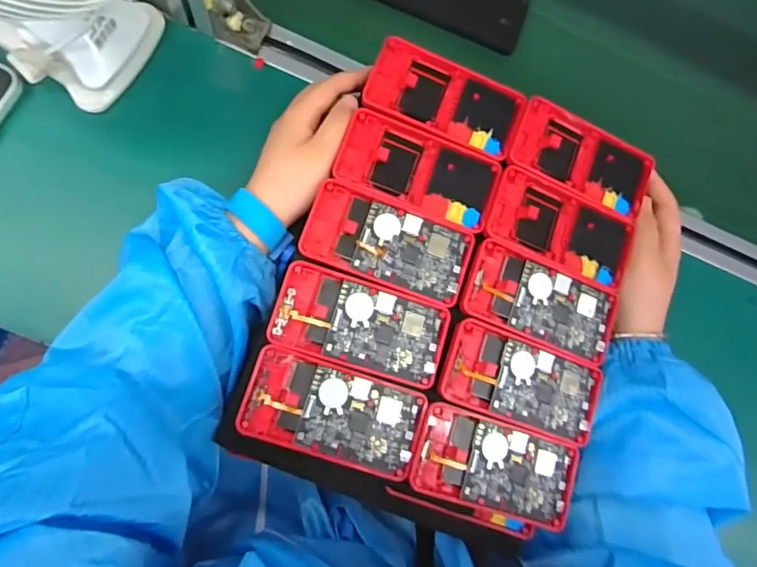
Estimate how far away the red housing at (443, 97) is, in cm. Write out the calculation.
Edge pixels: (372, 67), (516, 125)
Real size ~ 12.2 cm
Size in the image = sqrt((516 - 372)**2 + (125 - 67)**2) = 155 px
Focal length ~ 500 px
Distance from the camera = focal length * real size / size in the image = 500 * 12.2 / 155 = 39.4 cm
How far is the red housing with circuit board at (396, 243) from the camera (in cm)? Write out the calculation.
Edge pixels: (308, 214), (466, 271)
Real size ~ 12.3 cm
Size in the image = sqrt((466 - 308)**2 + (271 - 214)**2) = 168 px
Distance from the camera = focal length * real size / size in the image = 500 * 12.3 / 168 = 36.6 cm
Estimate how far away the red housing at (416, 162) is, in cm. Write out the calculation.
Edge pixels: (342, 140), (491, 199)
Real size ~ 12.3 cm
Size in the image = sqrt((491 - 342)**2 + (199 - 140)**2) = 160 px
Distance from the camera = focal length * real size / size in the image = 500 * 12.3 / 160 = 38.4 cm
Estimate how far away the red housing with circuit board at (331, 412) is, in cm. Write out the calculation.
Edge pixels: (247, 385), (417, 438)
Real size ~ 12.3 cm
Size in the image = sqrt((417 - 247)**2 + (438 - 385)**2) = 178 px
Distance from the camera = focal length * real size / size in the image = 500 * 12.3 / 178 = 34.6 cm
